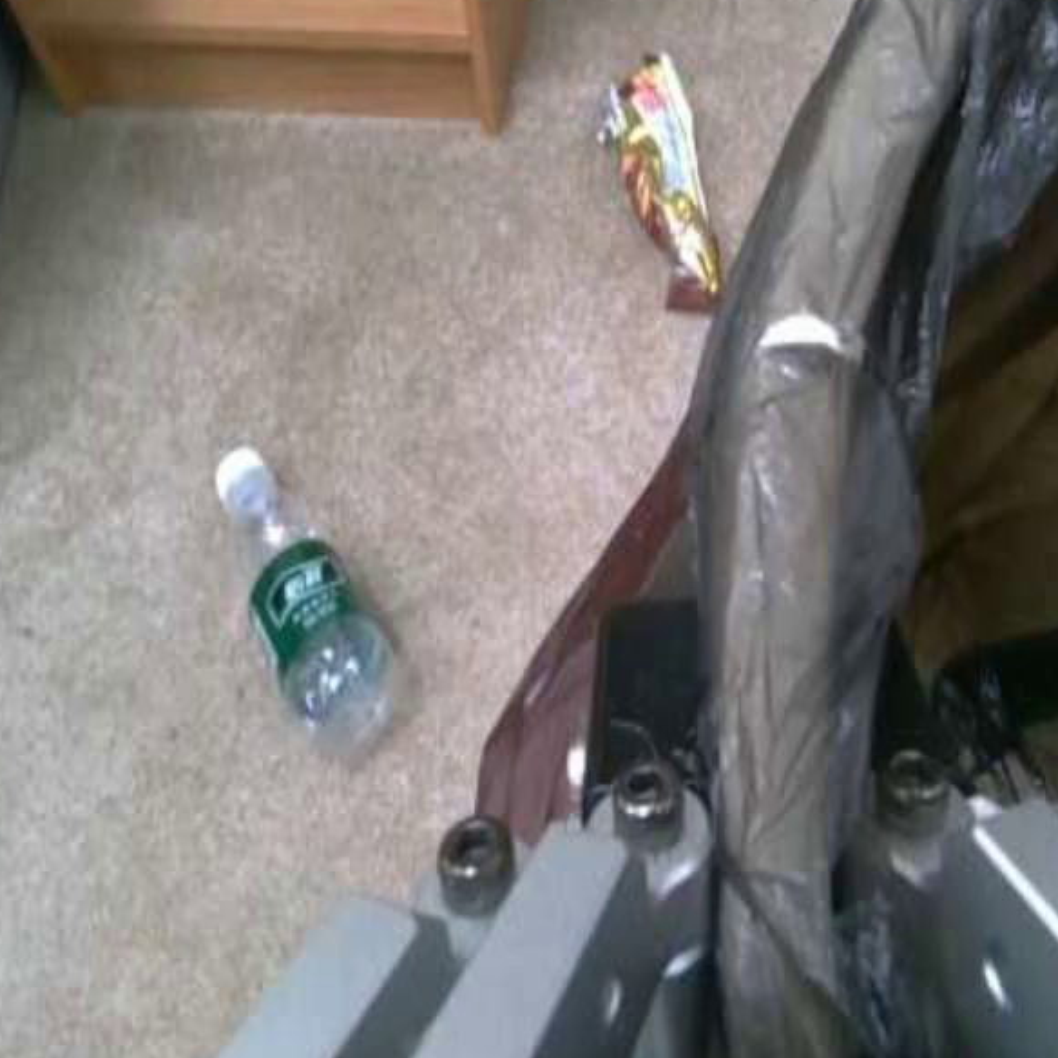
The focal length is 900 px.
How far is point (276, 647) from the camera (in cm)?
53.1
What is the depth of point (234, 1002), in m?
0.50
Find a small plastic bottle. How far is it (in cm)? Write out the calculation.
Position in the image: (325, 644)
Opposite edges: (216, 475), (379, 734)
Apparent span = sqrt((379 - 216)^2 + (734 - 475)^2) = 306 px
Physical span ≈ 19.4 cm
Depth = focal length * physical span / apparent span = 900 * 19.4 / 306 = 57.1 cm
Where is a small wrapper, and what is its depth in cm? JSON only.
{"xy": [651, 127], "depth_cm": 73.1}
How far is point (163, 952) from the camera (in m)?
0.52
